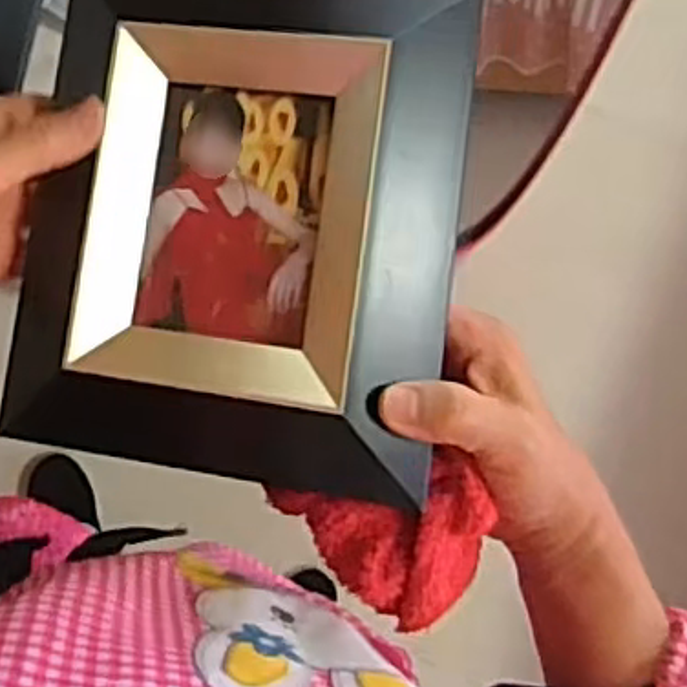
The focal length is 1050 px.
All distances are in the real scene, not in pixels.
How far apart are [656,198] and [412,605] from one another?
1.695 metres

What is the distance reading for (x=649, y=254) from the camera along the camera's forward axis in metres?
2.008

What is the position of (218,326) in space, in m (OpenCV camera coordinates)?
(-0.050, -0.008, 0.419)

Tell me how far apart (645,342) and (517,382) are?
5.526ft

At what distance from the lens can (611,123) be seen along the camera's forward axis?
6.634ft

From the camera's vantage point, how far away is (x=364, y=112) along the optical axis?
0.395m

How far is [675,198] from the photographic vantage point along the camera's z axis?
1.960 m

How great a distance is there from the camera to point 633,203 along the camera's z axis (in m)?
2.028

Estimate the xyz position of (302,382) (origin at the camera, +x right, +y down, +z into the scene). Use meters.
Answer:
(-0.016, 0.013, 0.400)

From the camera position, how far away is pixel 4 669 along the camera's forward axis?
0.289 meters

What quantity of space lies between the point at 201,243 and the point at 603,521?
0.626 feet

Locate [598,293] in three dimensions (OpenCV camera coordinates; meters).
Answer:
(0.488, -0.106, 2.098)

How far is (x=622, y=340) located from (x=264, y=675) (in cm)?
182.5

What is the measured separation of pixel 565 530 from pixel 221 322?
6.11 inches

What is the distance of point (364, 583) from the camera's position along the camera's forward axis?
423mm

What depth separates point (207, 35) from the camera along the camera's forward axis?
0.413 m

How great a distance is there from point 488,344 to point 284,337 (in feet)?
0.261

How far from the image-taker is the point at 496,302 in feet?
7.239
